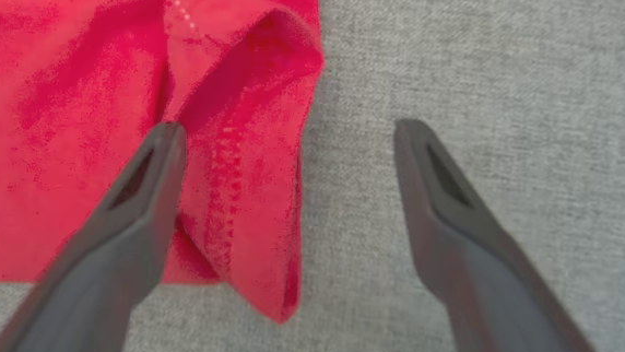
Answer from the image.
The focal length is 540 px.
Is it more than 9 cm from the camera to the point at x=613, y=145?
yes
The point at x=466, y=162 is how far from the camera? Roughly is fine. Reply in plain English.
The point at x=466, y=162 is at a depth of 13 cm.
Say the depth of the point at x=487, y=151. Roughly is fine. Reply in plain English.
The range from the camera to the point at x=487, y=151 is 13 cm.
Is the point at x=19, y=247 less than 7.9 cm out from the lens?
no
please estimate depth for the point at x=7, y=154
Roughly is fine. Reply in plain English.
The photo places the point at x=7, y=154 at a depth of 13 cm.
How much distance separates the camera from the point at x=592, y=49? Roughly is fine. Reply in plain English.
From the viewpoint of this photo, the point at x=592, y=49 is 13 cm away.
How far off is the point at x=414, y=68 from whoever took this picture? Roughly is fine. Reply in plain English.
The estimated depth of the point at x=414, y=68 from the camera is 13 cm.
